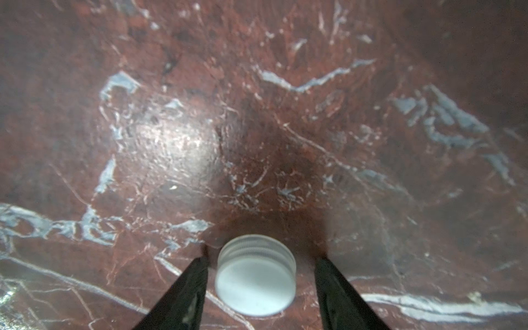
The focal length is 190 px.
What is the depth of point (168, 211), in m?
0.089
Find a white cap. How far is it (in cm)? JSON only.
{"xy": [255, 275], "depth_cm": 8.6}
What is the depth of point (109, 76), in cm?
6.8
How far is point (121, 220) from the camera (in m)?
0.093
